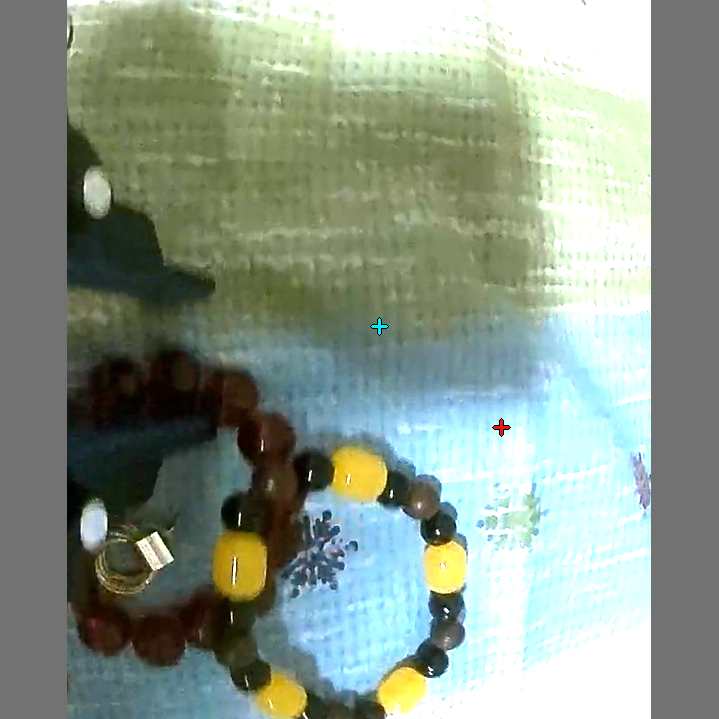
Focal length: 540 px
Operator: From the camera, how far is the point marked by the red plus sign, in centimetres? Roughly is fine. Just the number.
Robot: 14
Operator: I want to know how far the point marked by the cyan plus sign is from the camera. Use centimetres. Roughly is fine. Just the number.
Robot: 13
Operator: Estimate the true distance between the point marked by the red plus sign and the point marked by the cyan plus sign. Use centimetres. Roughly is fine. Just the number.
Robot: 4
